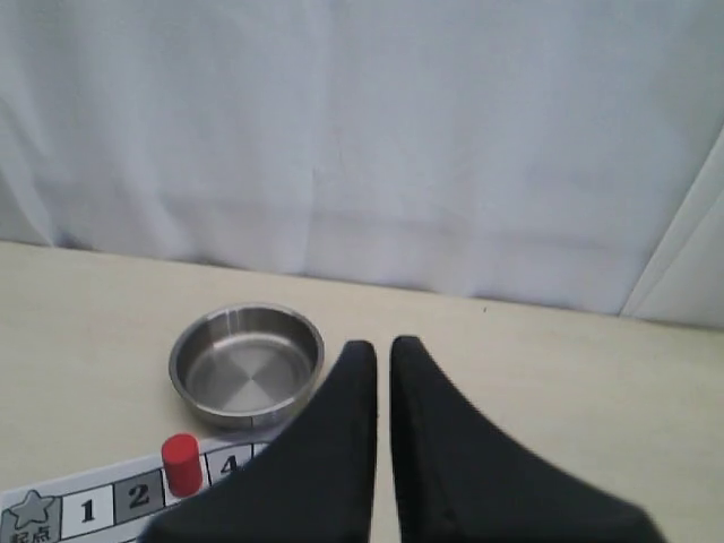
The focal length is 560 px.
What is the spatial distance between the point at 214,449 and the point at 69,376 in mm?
217

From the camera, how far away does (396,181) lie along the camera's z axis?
2.463 feet

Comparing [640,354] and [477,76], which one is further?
[640,354]

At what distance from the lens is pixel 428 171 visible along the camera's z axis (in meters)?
0.73

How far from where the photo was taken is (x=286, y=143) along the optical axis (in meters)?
0.74

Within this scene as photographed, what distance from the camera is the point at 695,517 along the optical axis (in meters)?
0.58

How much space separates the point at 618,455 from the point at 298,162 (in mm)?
526

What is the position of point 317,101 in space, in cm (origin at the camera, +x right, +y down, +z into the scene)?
(-5.4, -18.5, 69.7)

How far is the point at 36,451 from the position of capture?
0.59m

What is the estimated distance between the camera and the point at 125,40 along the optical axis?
0.68 m

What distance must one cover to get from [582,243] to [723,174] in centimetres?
18.1

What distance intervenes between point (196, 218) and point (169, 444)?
0.37 metres

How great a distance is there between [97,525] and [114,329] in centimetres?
27.4

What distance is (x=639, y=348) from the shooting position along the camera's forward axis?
0.78 m

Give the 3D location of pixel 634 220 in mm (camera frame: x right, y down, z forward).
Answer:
(359, -39, 738)

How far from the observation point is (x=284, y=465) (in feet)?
0.23

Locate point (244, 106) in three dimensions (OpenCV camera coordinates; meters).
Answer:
(-0.148, -0.182, 0.715)

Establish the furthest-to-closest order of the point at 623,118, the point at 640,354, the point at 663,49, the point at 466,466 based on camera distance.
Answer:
the point at 640,354 > the point at 623,118 > the point at 663,49 > the point at 466,466

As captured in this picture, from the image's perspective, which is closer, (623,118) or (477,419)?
(477,419)

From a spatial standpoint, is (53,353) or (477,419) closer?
(477,419)

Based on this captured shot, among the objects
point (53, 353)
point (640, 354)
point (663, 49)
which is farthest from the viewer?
point (640, 354)

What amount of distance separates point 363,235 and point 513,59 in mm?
310

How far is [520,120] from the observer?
2.227ft
